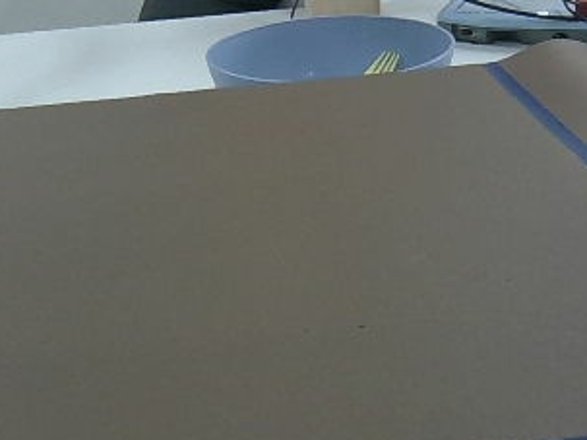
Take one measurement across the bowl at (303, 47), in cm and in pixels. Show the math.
True size ~ 19.6 cm
Edges: (206, 58), (449, 36)
Size in the image = sqrt((449 - 206)**2 + (58 - 36)**2) = 244 px
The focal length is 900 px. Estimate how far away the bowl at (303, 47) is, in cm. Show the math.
Distance from the camera = focal length * true size / size in the image = 900 * 19.6 / 244 = 72.3 cm
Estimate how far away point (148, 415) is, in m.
0.306
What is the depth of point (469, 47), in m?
1.023
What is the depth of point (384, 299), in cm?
36.3
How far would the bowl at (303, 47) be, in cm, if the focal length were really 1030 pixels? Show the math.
Distance from the camera = focal length * true size / size in the image = 1030 * 19.6 / 244 = 82.7 cm
